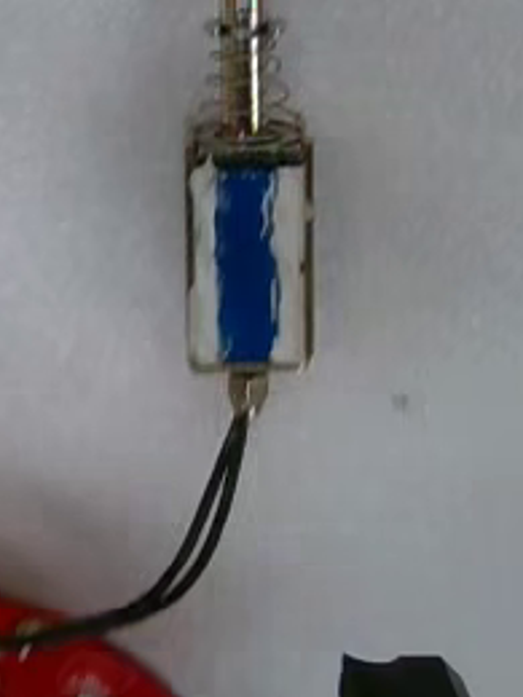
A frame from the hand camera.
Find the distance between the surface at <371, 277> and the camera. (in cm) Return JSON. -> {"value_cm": 14.9}
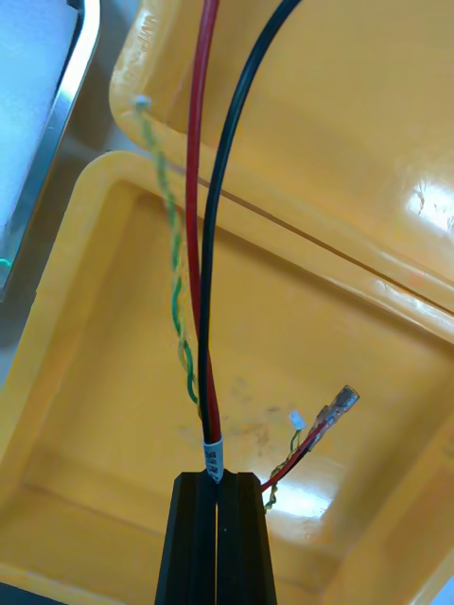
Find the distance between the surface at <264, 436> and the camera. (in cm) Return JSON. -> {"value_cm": 30.7}
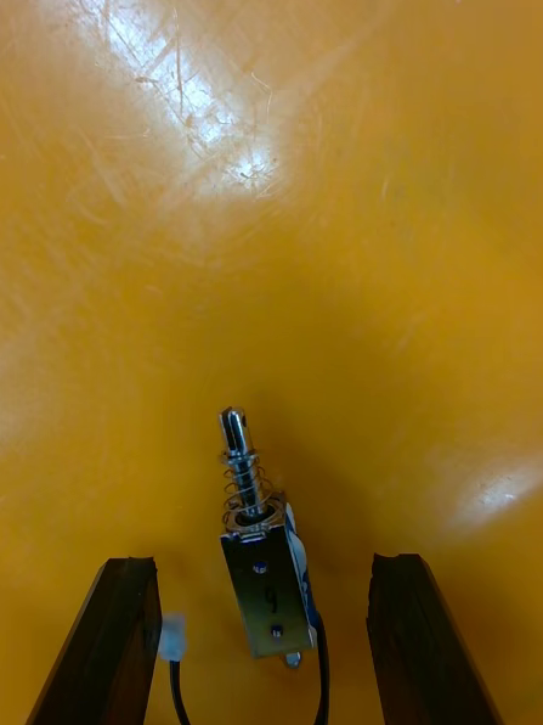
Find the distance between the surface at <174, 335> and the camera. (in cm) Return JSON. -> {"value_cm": 10.3}
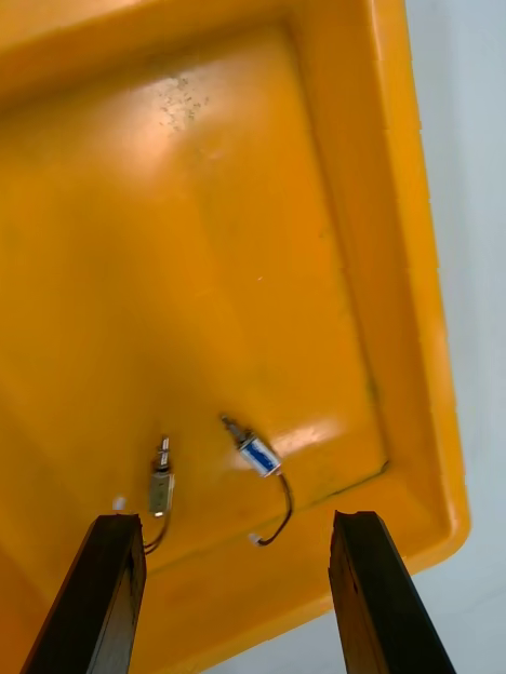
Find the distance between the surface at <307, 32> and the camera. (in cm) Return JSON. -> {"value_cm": 19.8}
